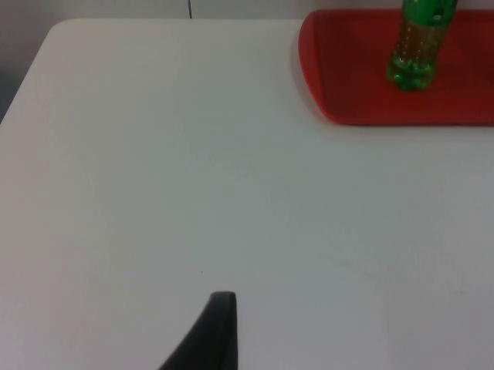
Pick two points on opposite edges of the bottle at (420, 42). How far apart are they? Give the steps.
Physical size ≈ 5.1 cm
Edge pixels: (399, 37), (440, 47)
Size in pixels = √((440 - 399)² + (47 - 37)²) = 42 px
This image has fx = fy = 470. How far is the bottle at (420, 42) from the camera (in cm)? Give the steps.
Depth = focal length · physical size / size in pixels = 470 · 5.1 / 42 = 57.1 cm
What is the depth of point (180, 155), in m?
0.550
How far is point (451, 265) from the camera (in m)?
0.457
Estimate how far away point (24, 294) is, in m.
0.435
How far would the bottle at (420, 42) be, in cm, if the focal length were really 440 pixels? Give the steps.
Depth = focal length · physical size / size in pixels = 440 · 5.1 / 42 = 53.4 cm
